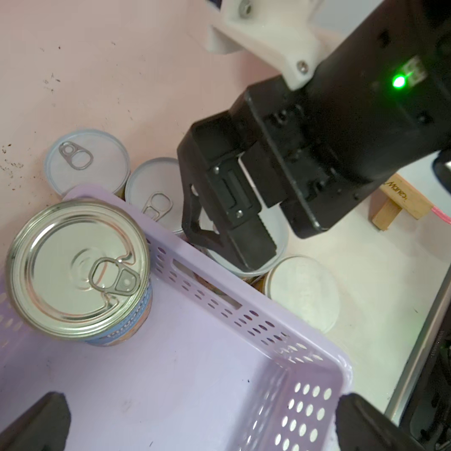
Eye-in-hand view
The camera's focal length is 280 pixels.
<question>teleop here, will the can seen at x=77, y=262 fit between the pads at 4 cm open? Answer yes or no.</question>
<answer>no</answer>
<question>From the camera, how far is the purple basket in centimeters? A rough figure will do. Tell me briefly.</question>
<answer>26 cm or so.</answer>
